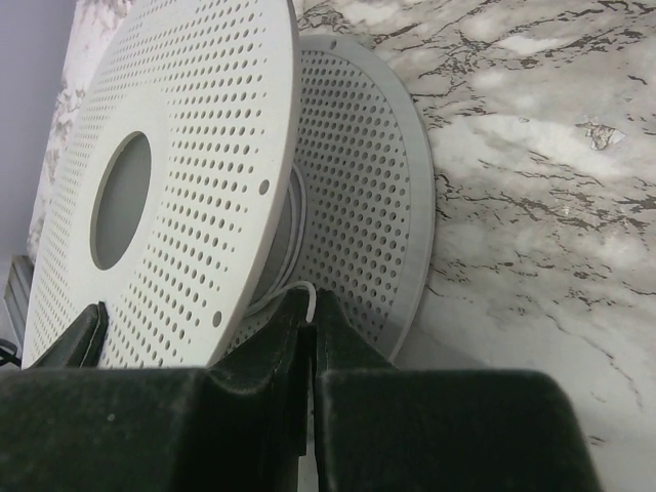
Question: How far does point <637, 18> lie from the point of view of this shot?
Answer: about 10.6 centimetres

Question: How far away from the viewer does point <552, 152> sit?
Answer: about 11.7 centimetres

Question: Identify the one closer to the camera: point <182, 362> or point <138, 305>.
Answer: point <182, 362>

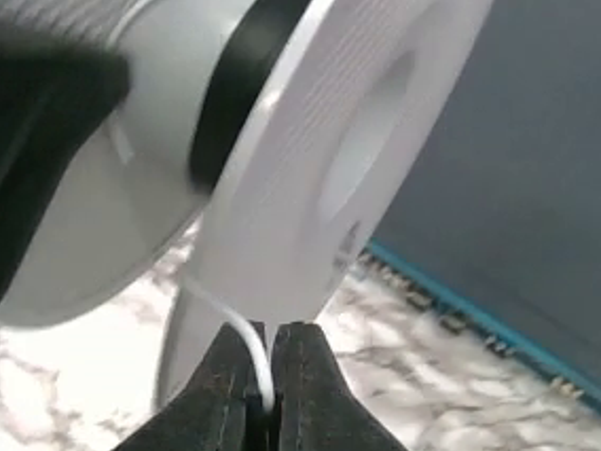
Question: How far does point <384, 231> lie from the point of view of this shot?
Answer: about 46.2 centimetres

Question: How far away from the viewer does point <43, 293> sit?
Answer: about 24.4 centimetres

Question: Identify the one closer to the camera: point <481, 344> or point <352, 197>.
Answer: point <352, 197>

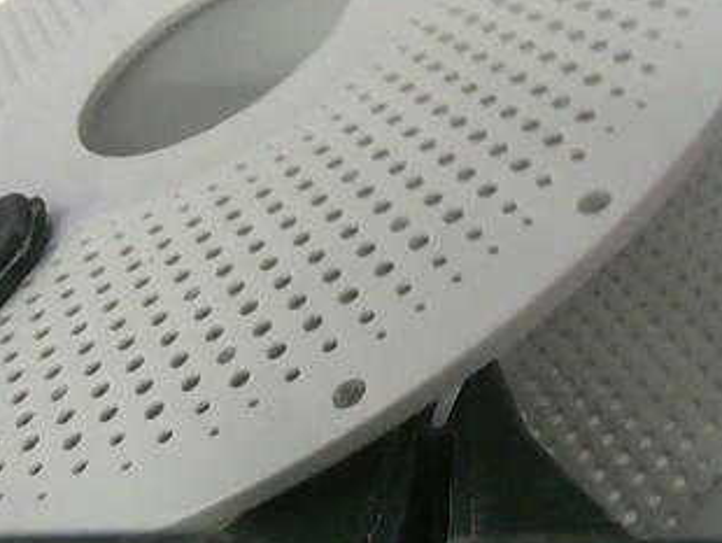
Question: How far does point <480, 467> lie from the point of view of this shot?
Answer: about 9.4 centimetres

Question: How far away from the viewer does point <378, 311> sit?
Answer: about 9.4 centimetres

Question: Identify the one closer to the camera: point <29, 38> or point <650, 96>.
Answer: point <650, 96>

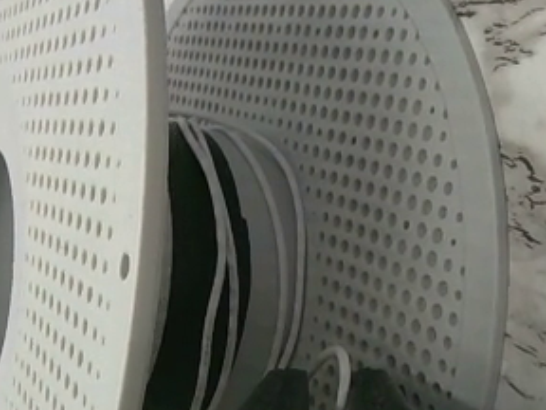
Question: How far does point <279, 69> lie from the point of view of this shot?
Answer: about 19.5 centimetres

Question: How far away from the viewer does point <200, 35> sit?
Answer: about 23.6 centimetres

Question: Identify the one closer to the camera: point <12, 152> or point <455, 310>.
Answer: point <455, 310>

